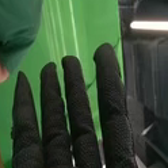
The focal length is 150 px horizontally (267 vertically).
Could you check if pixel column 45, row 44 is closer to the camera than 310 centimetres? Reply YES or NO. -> YES
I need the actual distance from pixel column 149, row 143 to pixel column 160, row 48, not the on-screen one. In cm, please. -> 122
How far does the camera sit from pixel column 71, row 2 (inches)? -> 57
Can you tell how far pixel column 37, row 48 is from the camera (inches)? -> 55
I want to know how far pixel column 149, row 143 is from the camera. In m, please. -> 3.03
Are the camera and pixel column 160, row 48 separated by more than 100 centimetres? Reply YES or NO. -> YES
